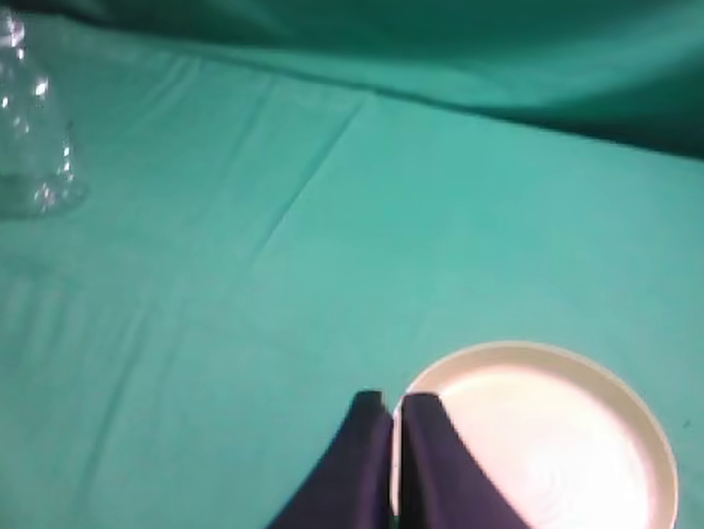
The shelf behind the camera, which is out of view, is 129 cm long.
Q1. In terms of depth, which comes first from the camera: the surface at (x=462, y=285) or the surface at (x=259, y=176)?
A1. The surface at (x=462, y=285)

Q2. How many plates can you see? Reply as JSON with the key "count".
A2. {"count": 1}

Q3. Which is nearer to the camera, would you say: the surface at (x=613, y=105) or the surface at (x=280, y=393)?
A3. The surface at (x=280, y=393)

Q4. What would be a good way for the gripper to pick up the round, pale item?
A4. Pinch it gently by the rim.

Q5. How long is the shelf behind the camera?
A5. 129 cm

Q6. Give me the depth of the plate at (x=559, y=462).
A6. 0.505 m

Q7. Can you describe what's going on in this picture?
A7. A dark two-fingered gripper reaches in from the bottom edge over a surface covered in green cloth. A pale, round plate with a raised rim sits at the lower right, partly out of view. At the upper left is part of a clear, shiny object that looks like a bottle.

